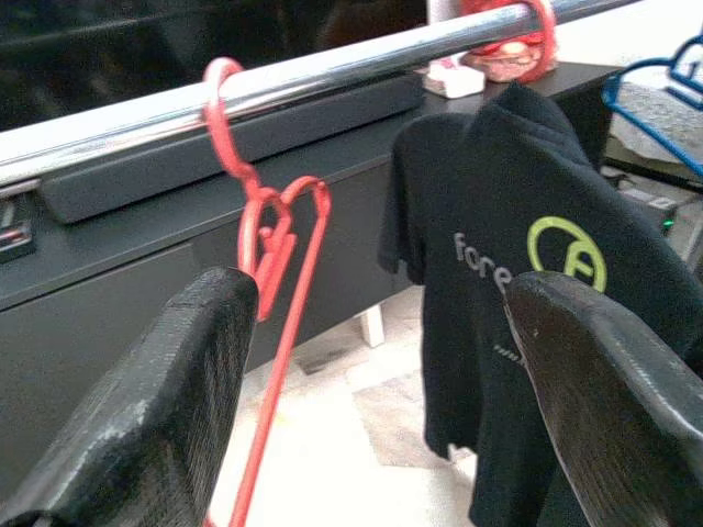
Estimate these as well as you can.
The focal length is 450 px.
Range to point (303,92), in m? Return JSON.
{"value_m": 0.242}
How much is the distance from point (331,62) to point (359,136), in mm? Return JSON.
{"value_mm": 676}
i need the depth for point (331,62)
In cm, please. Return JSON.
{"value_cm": 24.0}
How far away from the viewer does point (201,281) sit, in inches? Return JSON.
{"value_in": 3.5}
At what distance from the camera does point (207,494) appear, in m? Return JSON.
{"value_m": 0.073}
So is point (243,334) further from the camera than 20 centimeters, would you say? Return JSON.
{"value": false}
